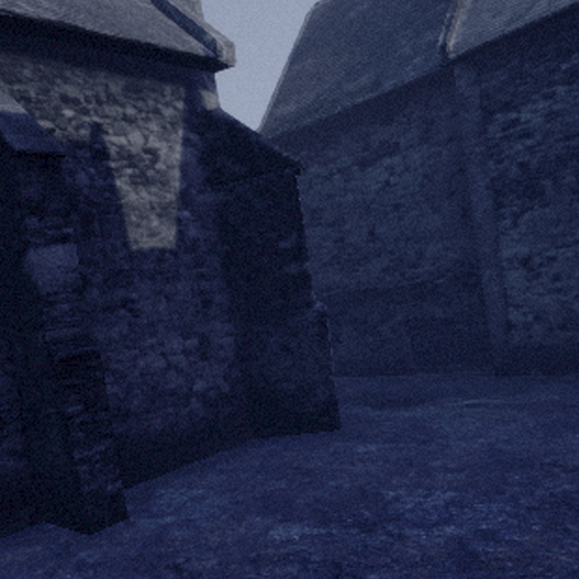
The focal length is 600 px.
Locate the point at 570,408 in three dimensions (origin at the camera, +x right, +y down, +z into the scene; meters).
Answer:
(4.45, 1.99, 10.35)

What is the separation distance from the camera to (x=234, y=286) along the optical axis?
1107 cm

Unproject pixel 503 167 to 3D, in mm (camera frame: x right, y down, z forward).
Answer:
(4358, -2472, 13843)

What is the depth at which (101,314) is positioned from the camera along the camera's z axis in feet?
29.1

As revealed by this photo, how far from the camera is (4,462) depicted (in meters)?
7.31

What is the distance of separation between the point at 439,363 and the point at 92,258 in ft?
33.8

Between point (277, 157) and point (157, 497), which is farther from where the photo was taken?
point (277, 157)

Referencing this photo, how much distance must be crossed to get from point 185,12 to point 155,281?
5241mm

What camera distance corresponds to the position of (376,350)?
55.1 feet

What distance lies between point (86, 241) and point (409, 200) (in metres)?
9.31

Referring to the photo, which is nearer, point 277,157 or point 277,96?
point 277,157

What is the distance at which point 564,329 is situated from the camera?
524 inches

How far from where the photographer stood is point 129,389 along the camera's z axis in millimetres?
9061

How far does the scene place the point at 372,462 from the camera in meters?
8.60

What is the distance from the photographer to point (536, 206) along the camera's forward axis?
44.3 feet

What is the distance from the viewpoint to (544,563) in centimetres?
509

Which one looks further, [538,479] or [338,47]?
[338,47]

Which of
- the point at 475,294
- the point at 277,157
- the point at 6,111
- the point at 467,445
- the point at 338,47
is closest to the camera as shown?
the point at 6,111

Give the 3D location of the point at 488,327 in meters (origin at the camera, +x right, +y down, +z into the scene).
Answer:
(4.33, 0.95, 14.24)

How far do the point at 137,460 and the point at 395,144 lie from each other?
10.6 meters

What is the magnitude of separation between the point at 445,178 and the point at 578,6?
4084 mm

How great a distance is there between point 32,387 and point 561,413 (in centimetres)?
808

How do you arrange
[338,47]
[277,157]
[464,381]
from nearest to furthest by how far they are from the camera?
[277,157] → [464,381] → [338,47]
